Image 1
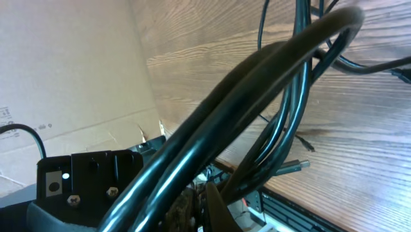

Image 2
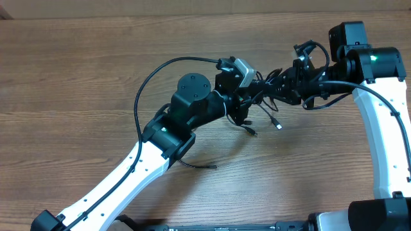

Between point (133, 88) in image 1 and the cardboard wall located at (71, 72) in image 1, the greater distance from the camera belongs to point (133, 88) in image 1.
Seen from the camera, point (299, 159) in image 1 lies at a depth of 0.406m.
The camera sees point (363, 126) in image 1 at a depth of 0.295m.
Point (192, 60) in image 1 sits 0.624m from the camera.
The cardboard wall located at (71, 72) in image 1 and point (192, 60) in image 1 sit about 0.527m from each other.
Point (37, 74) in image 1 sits 0.758m from the camera.
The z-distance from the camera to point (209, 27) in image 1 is 0.510m.
